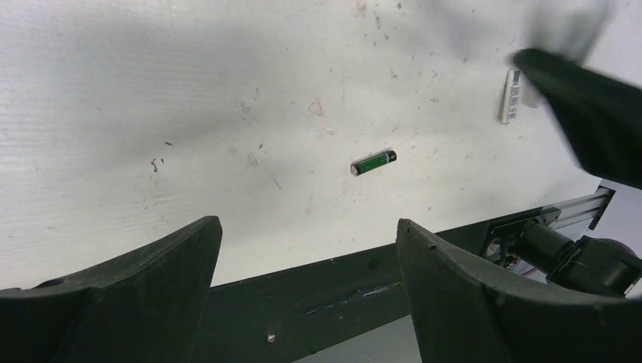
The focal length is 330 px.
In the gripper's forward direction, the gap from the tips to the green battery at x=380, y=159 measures 4.6 in.
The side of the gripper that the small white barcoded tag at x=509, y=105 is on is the right.
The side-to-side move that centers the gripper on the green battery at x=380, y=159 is 2.2 in to the right.
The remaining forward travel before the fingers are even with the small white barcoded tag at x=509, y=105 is 8.1 in.
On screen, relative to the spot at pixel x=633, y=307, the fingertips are higher.
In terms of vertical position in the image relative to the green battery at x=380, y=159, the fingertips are further down.
